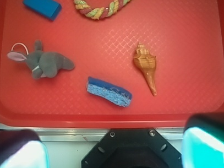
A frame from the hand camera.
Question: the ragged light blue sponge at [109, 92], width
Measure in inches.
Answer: My estimate is 0.9 in.

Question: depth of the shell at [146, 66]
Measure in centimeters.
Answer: Roughly 27.7 cm.

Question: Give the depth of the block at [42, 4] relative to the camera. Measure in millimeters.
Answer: Approximately 297 mm.

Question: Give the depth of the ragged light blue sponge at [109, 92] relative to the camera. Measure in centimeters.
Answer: Maybe 26.5 cm.

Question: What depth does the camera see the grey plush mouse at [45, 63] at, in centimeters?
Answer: The camera is 26.0 cm from the grey plush mouse at [45, 63].

